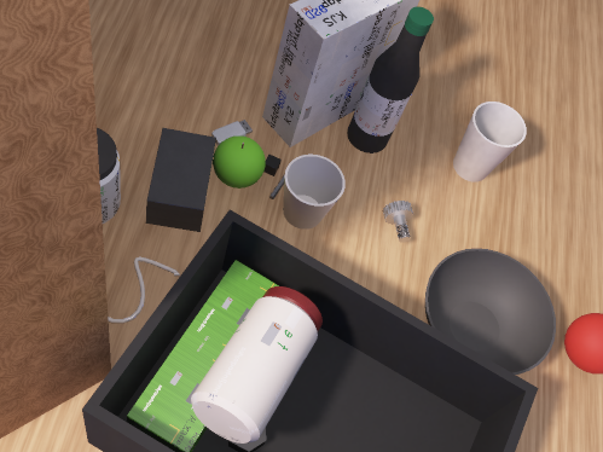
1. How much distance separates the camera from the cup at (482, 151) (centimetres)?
99.3
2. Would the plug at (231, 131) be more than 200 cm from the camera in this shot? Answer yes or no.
no
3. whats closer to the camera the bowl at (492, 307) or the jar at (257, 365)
jar
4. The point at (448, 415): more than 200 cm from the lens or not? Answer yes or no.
no
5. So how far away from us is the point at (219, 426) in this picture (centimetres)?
71.1
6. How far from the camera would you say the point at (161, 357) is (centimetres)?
84.2
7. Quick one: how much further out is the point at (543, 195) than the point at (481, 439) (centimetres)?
23.7
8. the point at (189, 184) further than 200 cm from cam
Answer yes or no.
no
